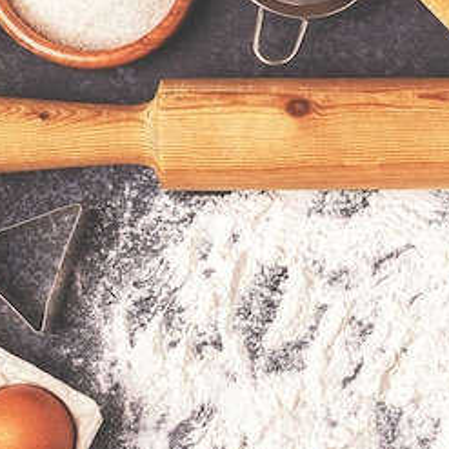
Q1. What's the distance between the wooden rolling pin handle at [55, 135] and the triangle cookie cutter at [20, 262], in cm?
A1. 6.4 cm

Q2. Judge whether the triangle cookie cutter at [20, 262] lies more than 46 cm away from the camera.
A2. yes

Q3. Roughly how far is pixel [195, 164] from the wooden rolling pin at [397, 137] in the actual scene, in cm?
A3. 8.8 cm

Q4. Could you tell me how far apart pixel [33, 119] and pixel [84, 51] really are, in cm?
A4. 3.7 cm

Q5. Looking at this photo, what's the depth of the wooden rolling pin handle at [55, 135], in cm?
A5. 75.5 cm

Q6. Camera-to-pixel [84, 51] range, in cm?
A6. 75.4 cm

